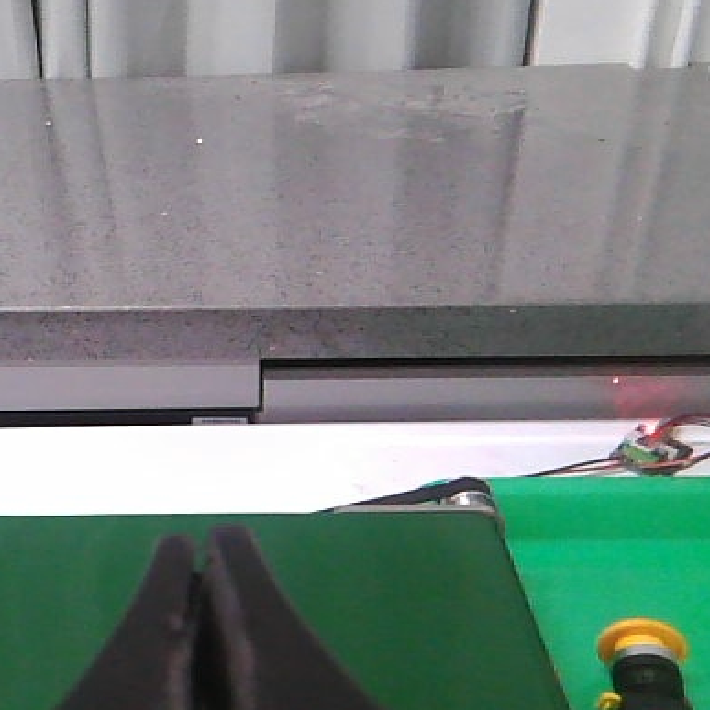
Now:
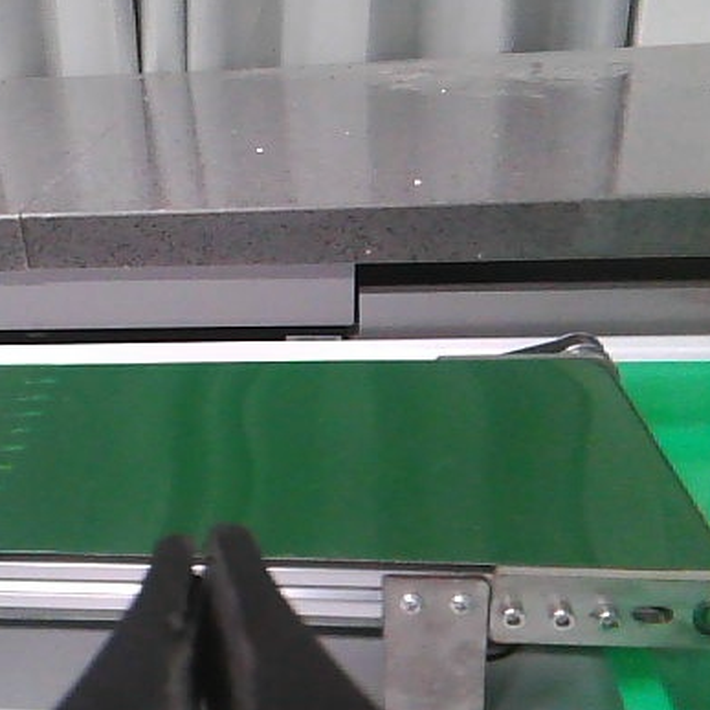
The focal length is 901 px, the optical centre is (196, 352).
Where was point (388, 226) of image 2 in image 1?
[290, 325]
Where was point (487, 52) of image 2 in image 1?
[390, 66]
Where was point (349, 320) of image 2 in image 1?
[254, 403]
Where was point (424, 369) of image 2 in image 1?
[323, 525]
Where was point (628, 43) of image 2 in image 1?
[526, 57]
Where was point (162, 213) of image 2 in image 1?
[66, 310]
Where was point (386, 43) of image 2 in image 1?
[291, 48]
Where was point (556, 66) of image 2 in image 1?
[456, 94]
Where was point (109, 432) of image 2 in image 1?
[15, 615]
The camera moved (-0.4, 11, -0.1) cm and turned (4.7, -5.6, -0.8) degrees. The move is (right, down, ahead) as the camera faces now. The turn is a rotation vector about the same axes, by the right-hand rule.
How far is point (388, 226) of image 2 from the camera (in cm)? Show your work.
Same point in image 1: (290, 325)
Lens distortion: small
With the camera's turn undone = (290, 325) rotated by (-4.7, 5.6, 0.8) degrees = (380, 401)
Parallax in y = 401 - 226 = 175 px
Pixels from centre = 401 - 352 = 49 px
Depth = (focal length * move down - pixels from centre * move ahead) / parallax = (901 * 11 - 49 * (-0.1)) / 175 = (9911 - (-4.9)) / 175 = 9915.9 / 175 = 56.7 cm
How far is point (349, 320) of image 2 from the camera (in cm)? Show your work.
Same point in image 1: (254, 403)
Lens distortion: small
With the camera's turn undone = (254, 403) rotated by (-4.7, 5.6, 0.8) degrees = (343, 480)
Parallax in y = 480 - 320 = 160 px
Pixels from centre = 480 - 352 = 128 px
Depth = (focal length * move down - pixels from centre * move ahead) / parallax = (901 * 11 - 128 * (-0.1)) / 160 = (9911 - (-12.8)) / 160 = 9923.8 / 160 = 62.0 cm
